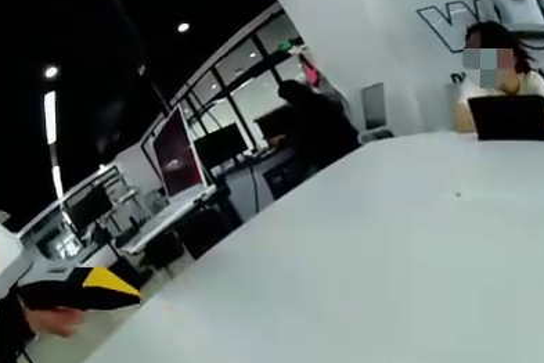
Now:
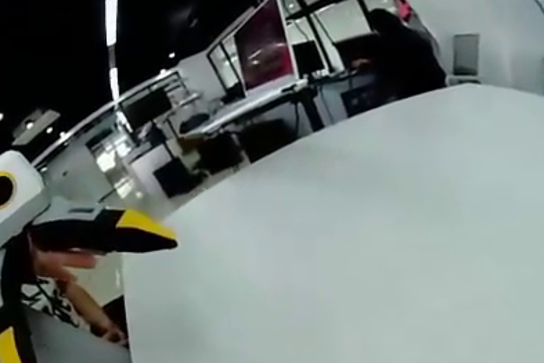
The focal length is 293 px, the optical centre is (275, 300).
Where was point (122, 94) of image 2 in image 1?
[66, 192]
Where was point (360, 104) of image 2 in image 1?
[284, 180]
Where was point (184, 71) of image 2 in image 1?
[122, 165]
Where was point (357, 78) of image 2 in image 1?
[276, 156]
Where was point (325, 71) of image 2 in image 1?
[249, 151]
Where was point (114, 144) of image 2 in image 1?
[63, 243]
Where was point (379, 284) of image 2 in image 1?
out of view
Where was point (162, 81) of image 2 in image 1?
[102, 176]
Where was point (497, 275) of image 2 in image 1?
[343, 358]
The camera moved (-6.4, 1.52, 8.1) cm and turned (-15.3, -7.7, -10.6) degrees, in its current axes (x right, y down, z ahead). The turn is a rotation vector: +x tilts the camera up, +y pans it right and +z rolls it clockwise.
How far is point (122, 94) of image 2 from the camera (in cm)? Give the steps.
Match in image 1: (66, 192)
Lens distortion: too large to triangulate
Depth ~ 389.5 cm
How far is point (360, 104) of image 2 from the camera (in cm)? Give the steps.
Match in image 1: (284, 180)
Lens distortion: too large to triangulate
Depth ~ 167.7 cm
